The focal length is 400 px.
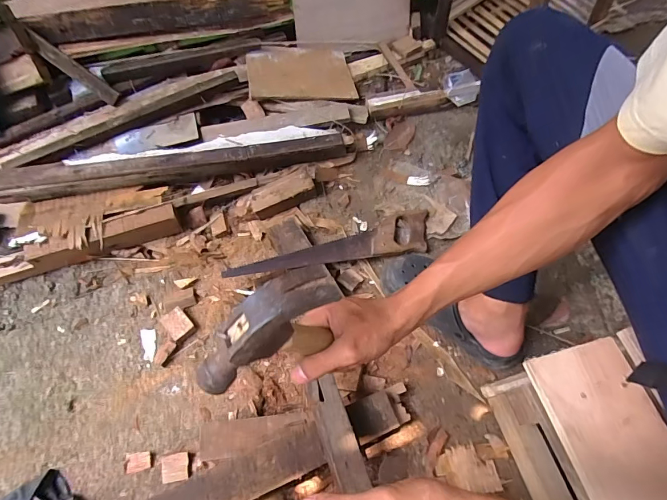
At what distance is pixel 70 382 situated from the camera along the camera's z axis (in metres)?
0.707

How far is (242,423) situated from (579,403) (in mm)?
476

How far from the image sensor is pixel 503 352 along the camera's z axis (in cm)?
65.6

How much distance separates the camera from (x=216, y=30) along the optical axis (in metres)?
1.004

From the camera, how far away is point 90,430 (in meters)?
0.670

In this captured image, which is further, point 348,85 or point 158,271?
point 348,85

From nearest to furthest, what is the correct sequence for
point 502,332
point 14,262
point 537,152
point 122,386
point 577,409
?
point 577,409 < point 537,152 < point 502,332 < point 122,386 < point 14,262

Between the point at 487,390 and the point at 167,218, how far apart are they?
0.686 metres

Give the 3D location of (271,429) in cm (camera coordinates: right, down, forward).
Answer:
(-9.9, 28.7, 64.5)

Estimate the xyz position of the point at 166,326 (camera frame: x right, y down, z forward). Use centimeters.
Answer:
(-30.4, 14.0, 73.5)

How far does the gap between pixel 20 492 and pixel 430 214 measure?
0.842 meters

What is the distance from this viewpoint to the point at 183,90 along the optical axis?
3.025 feet

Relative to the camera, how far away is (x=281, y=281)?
307mm

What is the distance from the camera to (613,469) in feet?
1.383

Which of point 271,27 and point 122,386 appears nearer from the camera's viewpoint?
point 122,386

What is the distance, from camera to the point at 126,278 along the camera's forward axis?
0.811 m

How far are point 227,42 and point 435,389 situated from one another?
933 mm

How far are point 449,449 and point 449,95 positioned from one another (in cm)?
79.5

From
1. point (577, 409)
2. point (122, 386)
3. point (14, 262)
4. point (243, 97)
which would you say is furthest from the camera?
point (243, 97)

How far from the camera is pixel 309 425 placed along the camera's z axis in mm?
638

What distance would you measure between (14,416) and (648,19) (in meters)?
1.863

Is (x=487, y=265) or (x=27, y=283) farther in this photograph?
(x=27, y=283)

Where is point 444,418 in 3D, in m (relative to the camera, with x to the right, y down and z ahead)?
(0.189, 0.286, 0.685)
